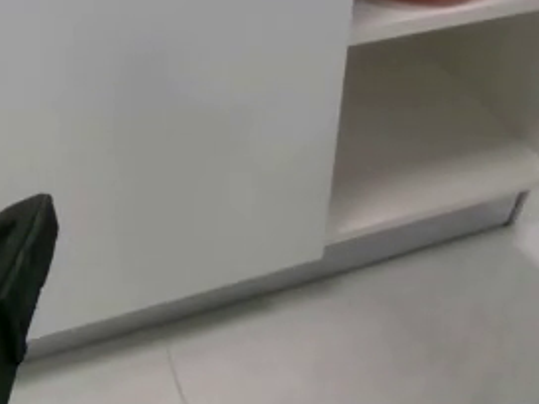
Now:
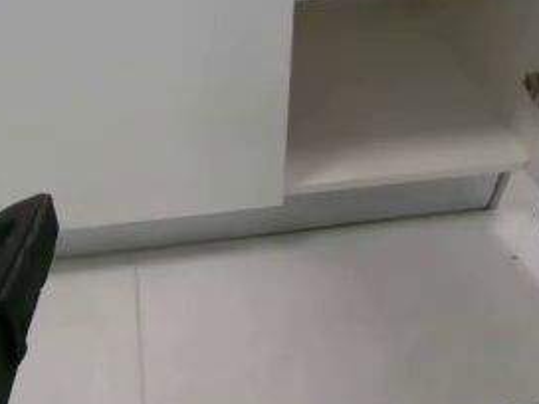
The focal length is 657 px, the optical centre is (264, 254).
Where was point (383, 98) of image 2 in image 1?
[393, 125]
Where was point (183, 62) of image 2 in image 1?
[231, 130]
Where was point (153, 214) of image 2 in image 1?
[192, 291]
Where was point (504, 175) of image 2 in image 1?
[526, 191]
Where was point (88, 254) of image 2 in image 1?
[119, 334]
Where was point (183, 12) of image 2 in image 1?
[233, 77]
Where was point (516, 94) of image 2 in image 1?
[535, 109]
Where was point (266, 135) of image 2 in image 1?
[313, 192]
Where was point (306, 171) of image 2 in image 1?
[341, 217]
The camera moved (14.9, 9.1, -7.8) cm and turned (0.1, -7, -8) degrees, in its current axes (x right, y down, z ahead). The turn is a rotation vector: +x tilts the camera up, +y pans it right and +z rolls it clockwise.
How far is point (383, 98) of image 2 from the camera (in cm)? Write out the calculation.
Same point in image 1: (393, 125)
Lens distortion: small
With the camera's turn undone = (393, 125) rotated by (-0.1, 7, 8) degrees = (496, 147)
Shift in x = 496 - 383 = 113 px
Pixels from centre = 496 - 264 = 232 px
Depth = (focal length * move right - pixels from centre * move ahead) / shift = (657 * 14.9 - 232 * (-7.8)) / 113 = (9789.3 - (-1809.6)) / 113 = 11598.9 / 113 = 102.6 cm
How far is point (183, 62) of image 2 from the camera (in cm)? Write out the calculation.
Same point in image 1: (231, 130)
Lens distortion: small
With the camera's turn undone = (231, 130) rotated by (-0.1, 7, 8) degrees = (329, 133)
Shift in x = 329 - 183 = 146 px
Pixels from centre = 329 - 264 = 65 px
Depth = (focal length * move right - pixels from centre * move ahead) / shift = (657 * 14.9 - 65 * (-7.8)) / 146 = (9789.3 - (-507)) / 146 = 10296.3 / 146 = 70.5 cm
